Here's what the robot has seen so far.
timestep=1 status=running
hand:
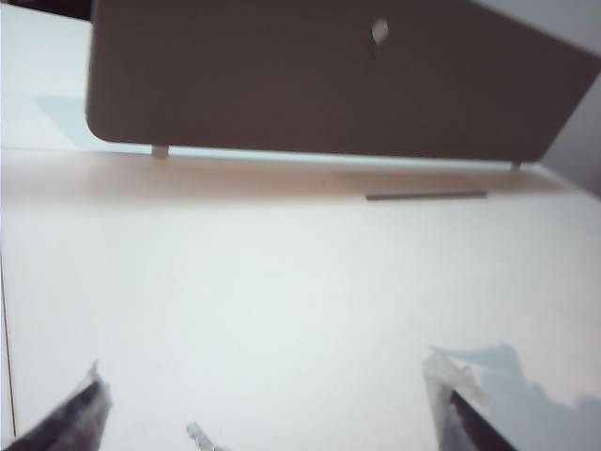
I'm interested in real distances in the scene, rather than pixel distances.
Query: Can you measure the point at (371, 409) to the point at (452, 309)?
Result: Approximately 21.2 cm
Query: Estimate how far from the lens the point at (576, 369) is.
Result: Approximately 50.5 cm
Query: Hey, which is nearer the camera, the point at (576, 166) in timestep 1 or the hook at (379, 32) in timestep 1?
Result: The hook at (379, 32) in timestep 1
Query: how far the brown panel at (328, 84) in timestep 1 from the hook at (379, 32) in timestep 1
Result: Approximately 11.4 cm
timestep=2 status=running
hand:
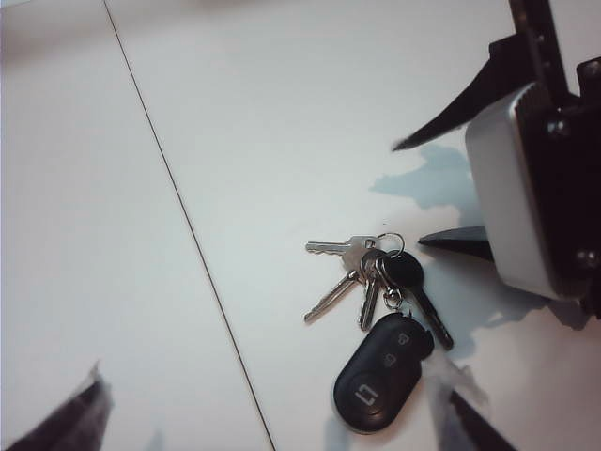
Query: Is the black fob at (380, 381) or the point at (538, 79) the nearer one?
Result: The point at (538, 79)
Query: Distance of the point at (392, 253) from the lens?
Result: Approximately 27.5 cm
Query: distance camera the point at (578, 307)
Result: Approximately 25.7 cm
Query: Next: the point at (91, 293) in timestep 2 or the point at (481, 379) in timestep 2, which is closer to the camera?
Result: The point at (481, 379) in timestep 2
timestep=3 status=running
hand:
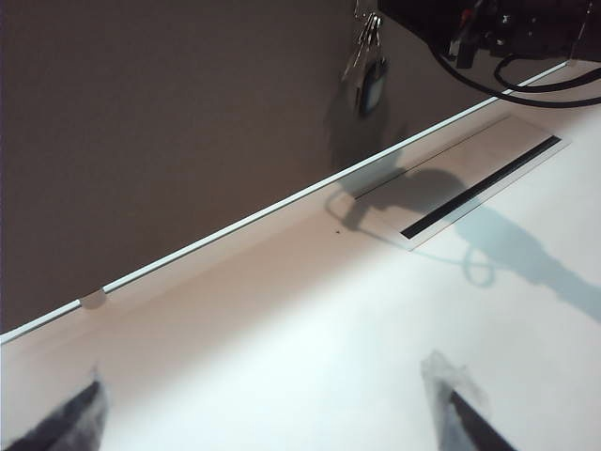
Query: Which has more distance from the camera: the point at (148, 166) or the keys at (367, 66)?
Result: The keys at (367, 66)
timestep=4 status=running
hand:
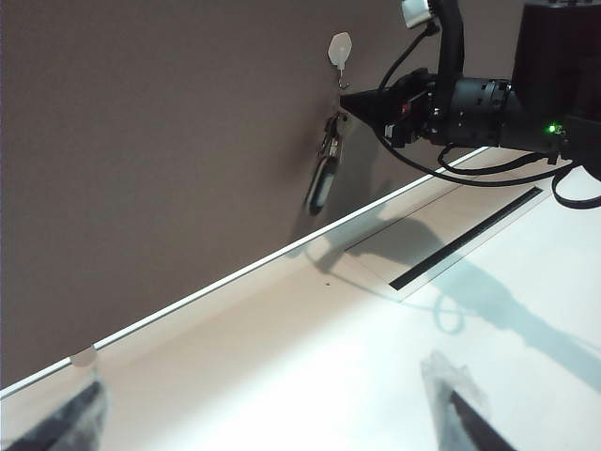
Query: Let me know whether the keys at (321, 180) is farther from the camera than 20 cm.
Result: Yes
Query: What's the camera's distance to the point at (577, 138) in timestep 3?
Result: Approximately 68.4 cm
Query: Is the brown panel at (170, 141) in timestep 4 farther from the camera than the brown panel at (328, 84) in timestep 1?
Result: No
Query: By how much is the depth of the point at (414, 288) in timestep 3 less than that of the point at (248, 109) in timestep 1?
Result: 20.1 cm
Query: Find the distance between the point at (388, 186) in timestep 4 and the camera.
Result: Approximately 63.9 cm
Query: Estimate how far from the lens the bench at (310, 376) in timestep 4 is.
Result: Approximately 42.1 cm
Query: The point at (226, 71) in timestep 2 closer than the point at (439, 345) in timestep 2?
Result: No
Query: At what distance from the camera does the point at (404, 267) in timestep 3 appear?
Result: Approximately 47.2 cm
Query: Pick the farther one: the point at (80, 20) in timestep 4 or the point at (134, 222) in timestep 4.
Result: The point at (134, 222) in timestep 4
